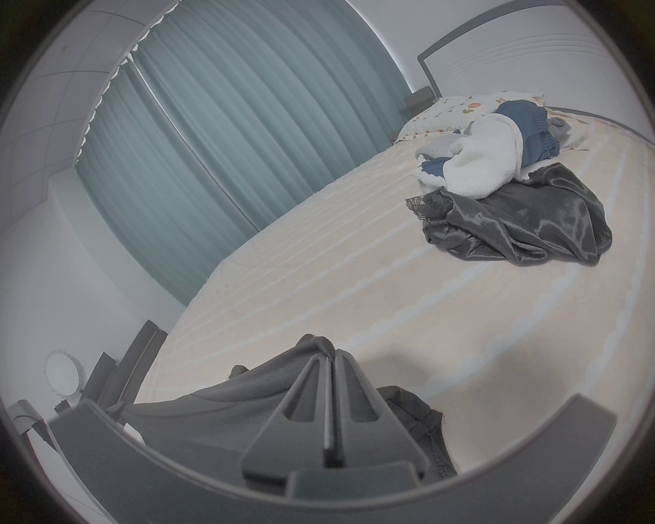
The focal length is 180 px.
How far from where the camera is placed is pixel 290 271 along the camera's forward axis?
0.42 metres

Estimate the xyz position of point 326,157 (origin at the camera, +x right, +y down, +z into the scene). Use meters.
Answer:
(-0.002, -0.801, 1.232)

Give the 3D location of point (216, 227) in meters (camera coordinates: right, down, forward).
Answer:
(-1.017, -0.323, 1.456)

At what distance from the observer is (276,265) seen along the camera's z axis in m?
0.50

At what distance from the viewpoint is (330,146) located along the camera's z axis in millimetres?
1192

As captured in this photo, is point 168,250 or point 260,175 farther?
point 168,250

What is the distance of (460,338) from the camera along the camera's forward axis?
0.12 m

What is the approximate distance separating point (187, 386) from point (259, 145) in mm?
1458

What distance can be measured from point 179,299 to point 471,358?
2825 millimetres

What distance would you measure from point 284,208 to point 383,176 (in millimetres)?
1041

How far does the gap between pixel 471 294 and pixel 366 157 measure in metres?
1.41

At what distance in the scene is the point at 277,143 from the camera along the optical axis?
114.8cm

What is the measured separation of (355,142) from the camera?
118.4 centimetres

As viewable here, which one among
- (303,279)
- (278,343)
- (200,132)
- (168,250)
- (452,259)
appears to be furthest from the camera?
(168,250)

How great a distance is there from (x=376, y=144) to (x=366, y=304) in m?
1.44

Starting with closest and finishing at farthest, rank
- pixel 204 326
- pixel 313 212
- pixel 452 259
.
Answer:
1. pixel 452 259
2. pixel 204 326
3. pixel 313 212

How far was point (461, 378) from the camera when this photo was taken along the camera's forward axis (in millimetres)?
101

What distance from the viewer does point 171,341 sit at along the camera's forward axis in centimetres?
62.7

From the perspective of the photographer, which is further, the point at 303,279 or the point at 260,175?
the point at 260,175

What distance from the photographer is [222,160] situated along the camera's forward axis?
3.823 ft

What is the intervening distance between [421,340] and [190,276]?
2326 millimetres

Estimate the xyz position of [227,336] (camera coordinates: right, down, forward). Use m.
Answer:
(-0.230, 0.172, 0.356)

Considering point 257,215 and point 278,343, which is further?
point 257,215
